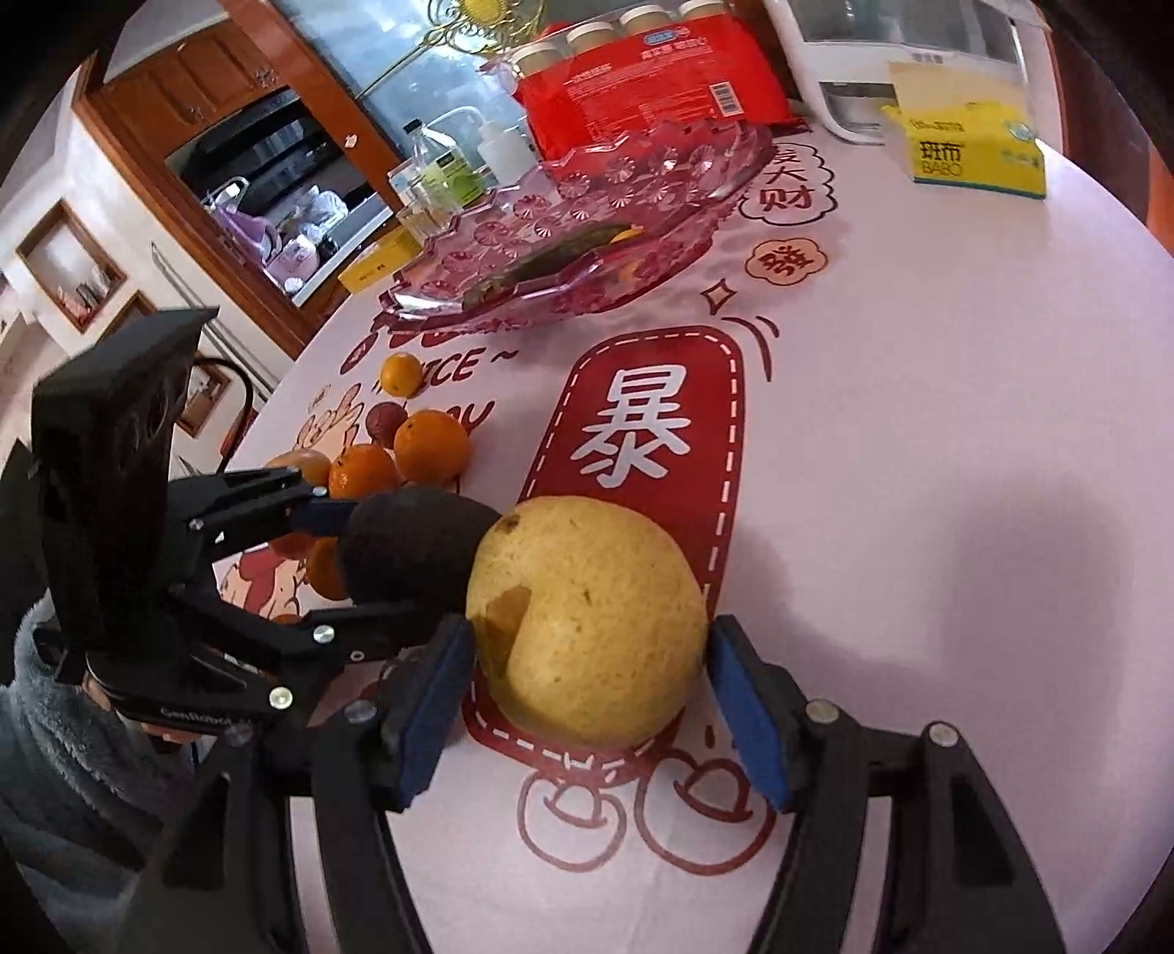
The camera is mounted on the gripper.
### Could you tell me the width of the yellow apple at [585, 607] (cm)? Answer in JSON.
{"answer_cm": 6.4}

